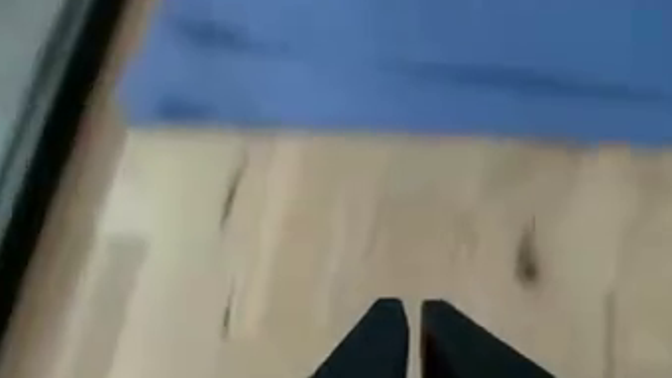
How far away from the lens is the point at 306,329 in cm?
22.6

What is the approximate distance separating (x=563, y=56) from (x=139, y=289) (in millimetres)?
187

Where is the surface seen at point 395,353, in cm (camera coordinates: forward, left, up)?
(8.0, -0.7, -2.1)

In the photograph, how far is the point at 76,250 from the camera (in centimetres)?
27.7

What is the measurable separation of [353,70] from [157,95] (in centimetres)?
9.6

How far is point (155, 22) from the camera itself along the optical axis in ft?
1.056

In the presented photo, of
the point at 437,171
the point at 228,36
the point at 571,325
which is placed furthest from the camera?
the point at 228,36

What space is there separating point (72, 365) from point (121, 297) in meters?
0.032

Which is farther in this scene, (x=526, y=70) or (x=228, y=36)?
(x=228, y=36)

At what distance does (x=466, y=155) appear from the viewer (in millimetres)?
234

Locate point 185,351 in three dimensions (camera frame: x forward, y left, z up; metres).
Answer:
(0.239, 0.056, -0.061)

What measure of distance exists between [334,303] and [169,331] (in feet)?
0.219

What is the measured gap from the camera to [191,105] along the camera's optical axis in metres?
0.289

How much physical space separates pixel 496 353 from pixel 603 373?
128mm

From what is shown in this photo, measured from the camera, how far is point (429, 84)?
252 mm

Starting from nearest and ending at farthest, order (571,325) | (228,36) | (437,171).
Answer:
(571,325) < (437,171) < (228,36)

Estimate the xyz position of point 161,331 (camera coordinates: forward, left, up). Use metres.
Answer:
(0.246, 0.067, -0.055)

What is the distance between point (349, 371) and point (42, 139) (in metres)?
0.258

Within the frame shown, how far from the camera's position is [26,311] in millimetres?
272

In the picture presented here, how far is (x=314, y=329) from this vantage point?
0.225 metres

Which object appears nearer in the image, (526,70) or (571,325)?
(571,325)

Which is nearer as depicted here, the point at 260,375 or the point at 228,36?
the point at 260,375

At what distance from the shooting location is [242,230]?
0.253m
